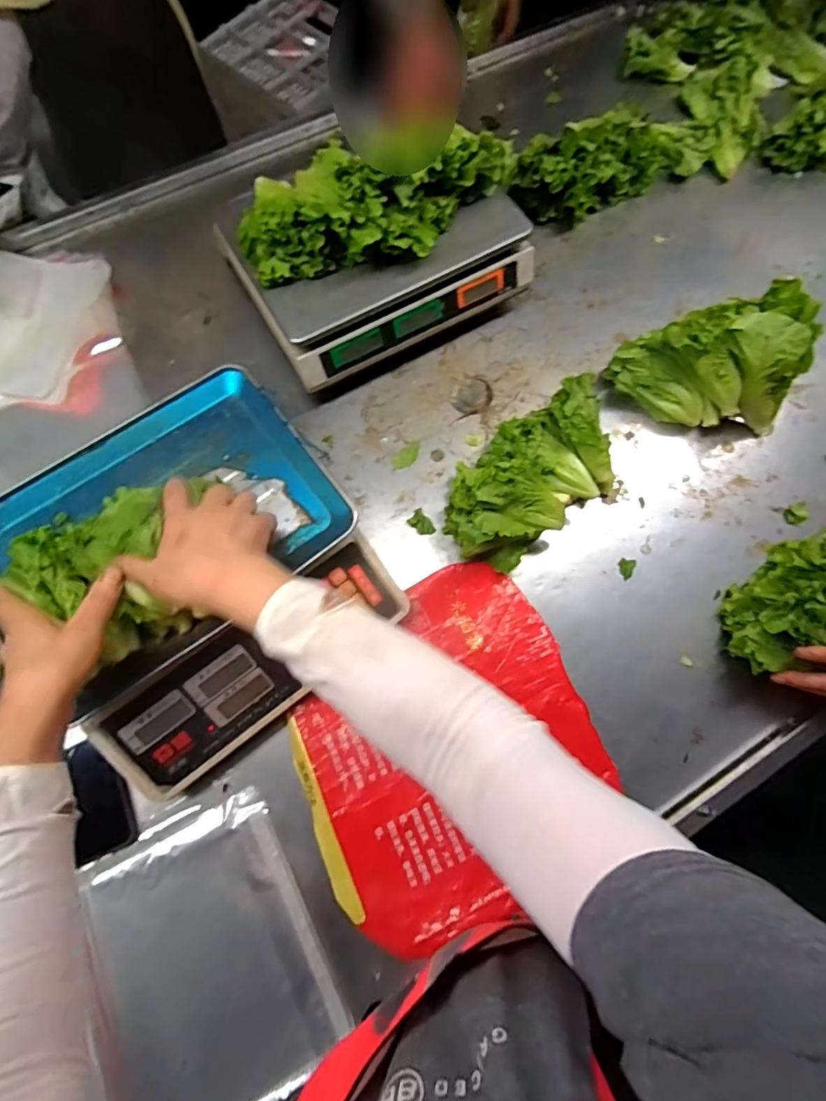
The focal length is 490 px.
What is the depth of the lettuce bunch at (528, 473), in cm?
56.4
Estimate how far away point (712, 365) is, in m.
0.540
